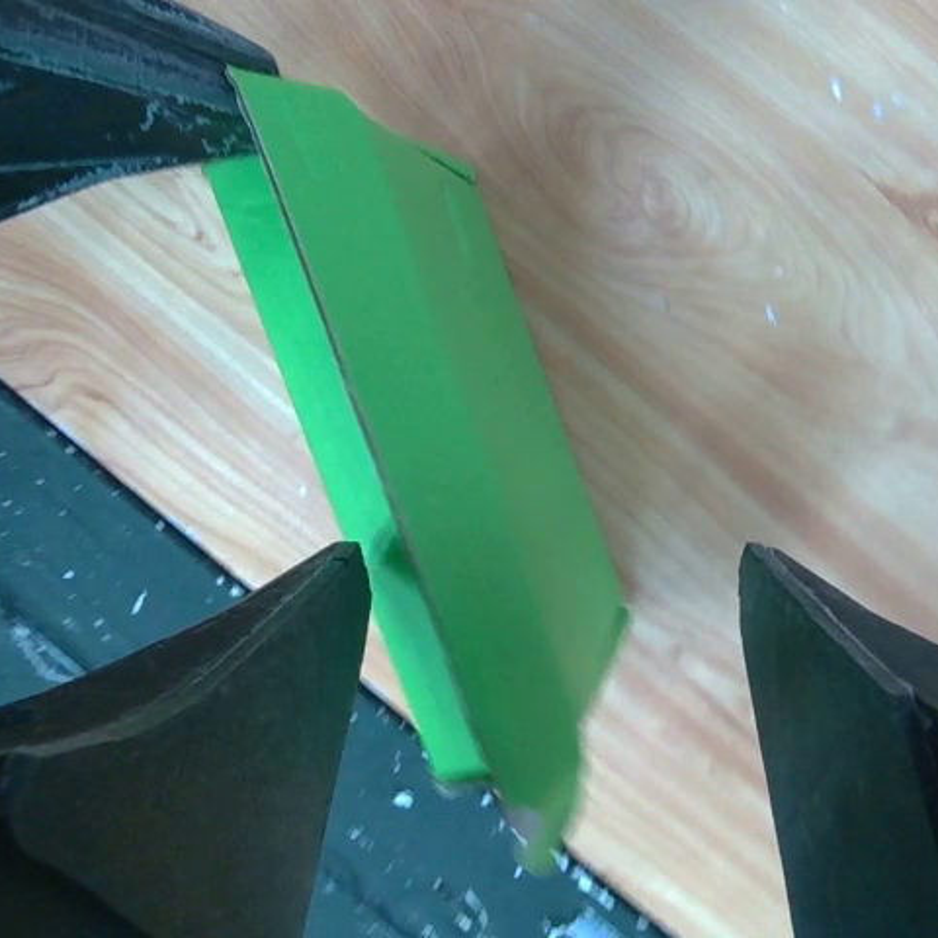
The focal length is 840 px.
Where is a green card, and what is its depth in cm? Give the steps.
Pixel: (350, 210)
Edges: (308, 86), (572, 805)
Span in pixels = √((572 - 308)² + (805 - 86)²) = 766 px
True span ≈ 12.9 cm
Depth = focal length × true span / span in pixels = 840 × 12.9 / 766 = 14.1 cm
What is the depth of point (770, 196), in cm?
20.4
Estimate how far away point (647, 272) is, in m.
0.214
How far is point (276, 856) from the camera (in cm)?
9.9
